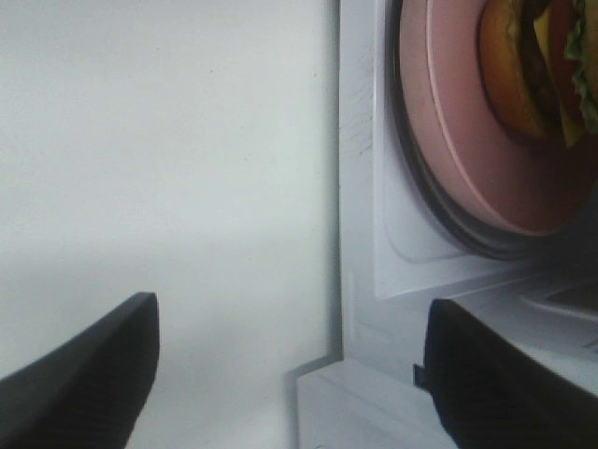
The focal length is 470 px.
[request] To head to the burger at x=538, y=44, should the pink plate at x=524, y=186 move down or up in the image?
[a] up
[b] down
[reply] a
[request] what side of the burger at x=538, y=44 is the gripper on, horizontally speaking, in this image?
[a] right
[b] left
[reply] b
[request] To sit in the horizontal centre of the image, should the pink plate at x=524, y=186 move right or left?
[a] left
[b] right
[reply] a
